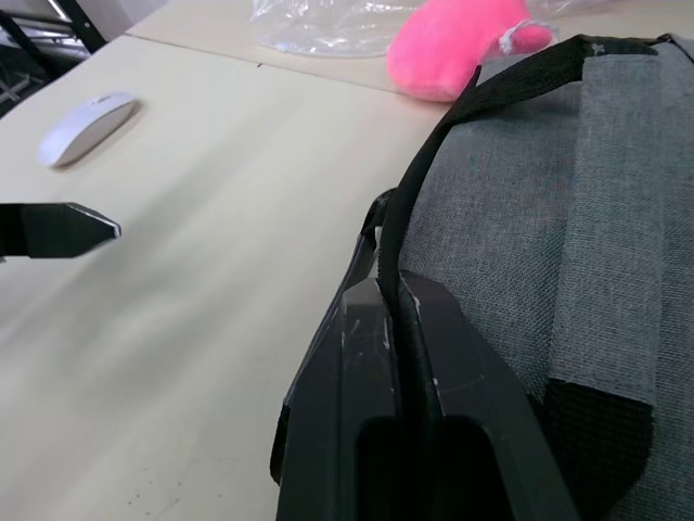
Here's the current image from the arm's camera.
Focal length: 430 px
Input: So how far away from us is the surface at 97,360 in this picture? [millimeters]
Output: Looking through the camera, the surface at 97,360 is about 247 mm away.
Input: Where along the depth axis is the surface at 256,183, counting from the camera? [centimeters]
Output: Along the camera's viewing axis, the surface at 256,183 is 30.5 cm out.
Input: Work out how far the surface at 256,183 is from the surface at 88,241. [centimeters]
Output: Between the surface at 256,183 and the surface at 88,241, the distance is 13.5 cm.
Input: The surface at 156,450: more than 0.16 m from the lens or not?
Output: Yes.
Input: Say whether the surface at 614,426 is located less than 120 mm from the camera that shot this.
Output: Yes.
